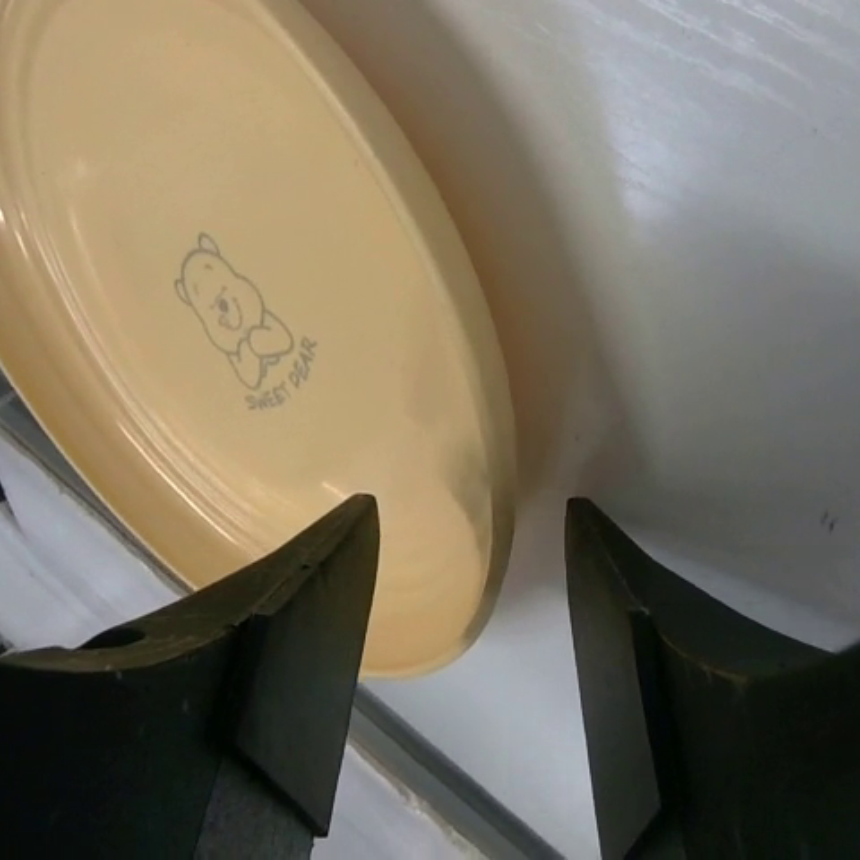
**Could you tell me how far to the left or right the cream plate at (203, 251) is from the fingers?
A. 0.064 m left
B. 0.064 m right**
A

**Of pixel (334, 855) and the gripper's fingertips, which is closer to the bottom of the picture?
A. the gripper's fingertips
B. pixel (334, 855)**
B

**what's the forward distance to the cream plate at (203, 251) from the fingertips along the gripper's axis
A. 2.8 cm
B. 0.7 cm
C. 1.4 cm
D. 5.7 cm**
D

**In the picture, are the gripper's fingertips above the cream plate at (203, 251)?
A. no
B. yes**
A

